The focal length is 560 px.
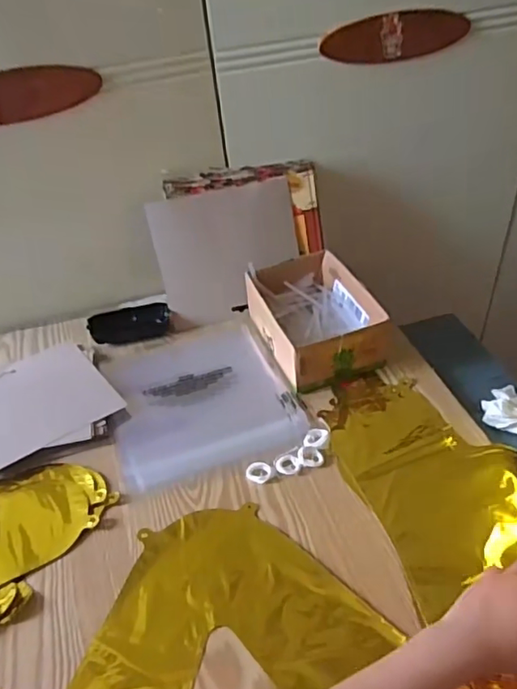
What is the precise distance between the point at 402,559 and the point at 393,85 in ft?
2.125

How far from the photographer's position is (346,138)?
0.871 meters

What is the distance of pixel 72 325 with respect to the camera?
82.9 cm

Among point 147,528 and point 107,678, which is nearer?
point 107,678

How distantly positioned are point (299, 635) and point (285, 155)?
652mm

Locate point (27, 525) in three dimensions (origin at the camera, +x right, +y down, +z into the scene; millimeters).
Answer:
(-238, 189, 559)

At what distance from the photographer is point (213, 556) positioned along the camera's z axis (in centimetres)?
51.1

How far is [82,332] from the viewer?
81.4cm

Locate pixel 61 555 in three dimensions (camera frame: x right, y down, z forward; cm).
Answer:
(-19.5, 21.0, 52.9)

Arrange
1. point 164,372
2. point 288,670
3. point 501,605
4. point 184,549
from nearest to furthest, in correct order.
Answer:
1. point 501,605
2. point 288,670
3. point 184,549
4. point 164,372

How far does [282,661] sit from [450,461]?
0.898ft

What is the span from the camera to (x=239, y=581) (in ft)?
1.592

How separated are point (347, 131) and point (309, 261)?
0.197 m

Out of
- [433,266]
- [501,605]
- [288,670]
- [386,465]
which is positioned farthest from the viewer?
[433,266]

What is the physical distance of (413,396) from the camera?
66.0 centimetres

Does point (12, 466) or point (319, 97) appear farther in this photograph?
point (319, 97)

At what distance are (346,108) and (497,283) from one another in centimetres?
42.8

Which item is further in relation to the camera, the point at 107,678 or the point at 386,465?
the point at 386,465

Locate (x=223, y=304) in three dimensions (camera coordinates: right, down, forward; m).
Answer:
(-0.048, -0.049, 0.831)

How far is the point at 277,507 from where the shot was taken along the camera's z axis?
1.810 feet

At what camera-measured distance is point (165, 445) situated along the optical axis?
639 millimetres

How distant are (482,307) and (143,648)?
0.864 m

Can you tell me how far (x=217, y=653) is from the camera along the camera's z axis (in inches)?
17.02
